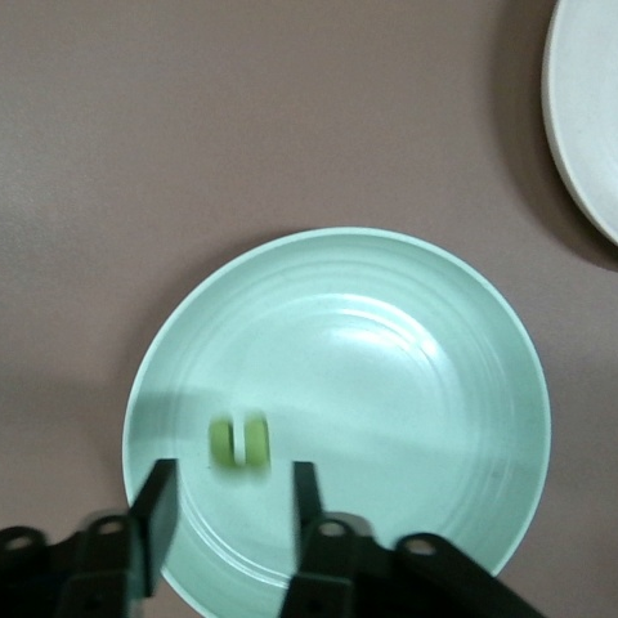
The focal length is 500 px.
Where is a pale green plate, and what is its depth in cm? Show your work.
Location: (392, 370)
Opposite edges: (124, 456), (542, 374)
Span in the image = √((542 - 124)² + (456 - 374)²) = 426 px
Real span ≈ 19.3 cm
Distance from the camera = focal length · real span / span in the image = 500 · 19.3 / 426 = 22.7 cm
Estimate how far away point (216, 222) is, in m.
0.236
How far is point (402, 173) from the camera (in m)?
0.244
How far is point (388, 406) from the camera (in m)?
0.247
